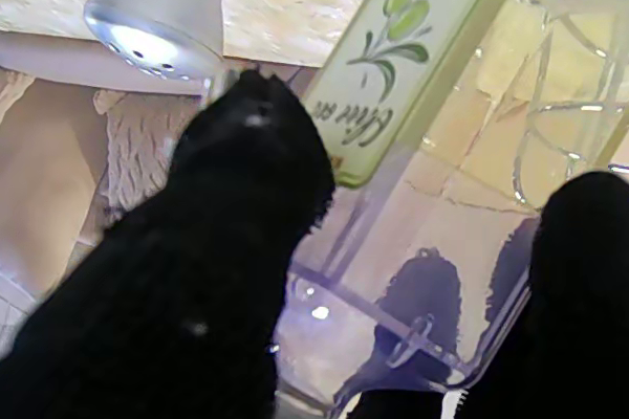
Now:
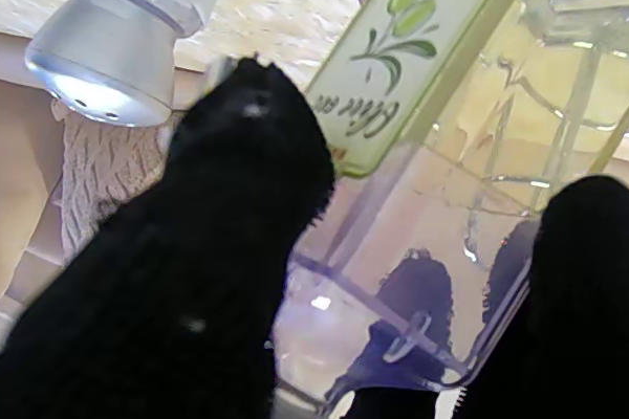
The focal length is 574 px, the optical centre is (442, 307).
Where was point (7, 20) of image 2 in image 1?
[48, 20]
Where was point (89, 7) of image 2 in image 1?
out of view
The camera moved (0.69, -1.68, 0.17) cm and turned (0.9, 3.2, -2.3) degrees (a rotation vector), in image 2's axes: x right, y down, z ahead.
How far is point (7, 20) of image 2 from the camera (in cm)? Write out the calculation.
Match in image 1: (48, 20)
Lens distortion: too large to triangulate
Estimated depth: about 51.9 cm
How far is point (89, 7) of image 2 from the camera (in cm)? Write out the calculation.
Match in image 1: out of view, so can't triangulate
Estimated depth: about 15.2 cm
